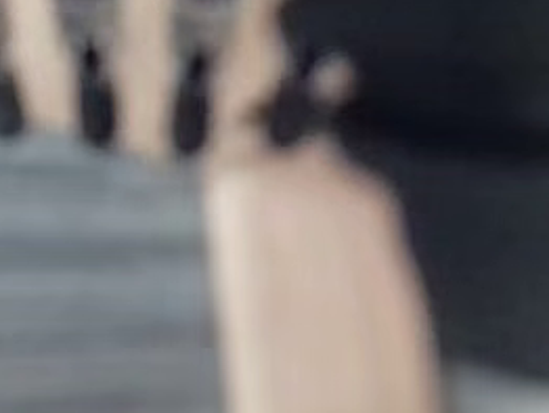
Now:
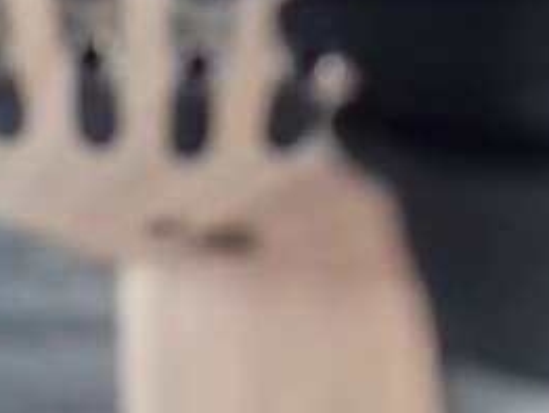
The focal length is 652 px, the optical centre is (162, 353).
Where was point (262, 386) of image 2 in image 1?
[377, 295]
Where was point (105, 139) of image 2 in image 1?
on the gripper
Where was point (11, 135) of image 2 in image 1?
on the gripper
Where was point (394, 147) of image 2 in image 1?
on the gripper
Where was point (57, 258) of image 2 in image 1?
[141, 179]
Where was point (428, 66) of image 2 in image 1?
on the gripper
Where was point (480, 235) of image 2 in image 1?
on the gripper
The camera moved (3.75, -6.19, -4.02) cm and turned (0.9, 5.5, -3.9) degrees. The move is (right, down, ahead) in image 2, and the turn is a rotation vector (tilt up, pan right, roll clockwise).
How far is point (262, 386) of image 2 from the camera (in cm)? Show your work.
In image 1: (377, 295)
Lens distortion: small
Without the rotation = (377, 295) rotated by (-0.9, -5.5, 3.9) degrees = (312, 319)
Disparity in y = 319 - 386 = -67 px
Pixels from centre = 319 - 353 = -34 px
Depth = (focal length · move down - pixels from centre · move ahead) / disparity = (652 · (-6.19) - (-34) · (-4.02)) / (-67) = (-4035.88 - 136.68) / (-67) = -4172.56 / (-67) = 62.3 cm
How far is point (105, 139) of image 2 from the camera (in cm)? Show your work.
In image 1: it moves with the camera, so can't triangulate
Depth ≈ 15.5 cm
